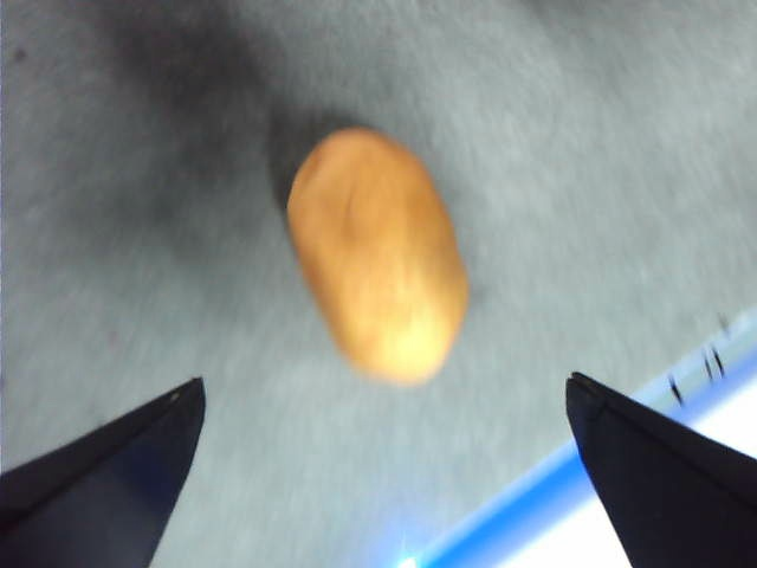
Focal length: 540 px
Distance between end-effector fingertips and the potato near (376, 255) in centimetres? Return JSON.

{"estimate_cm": 5.6}

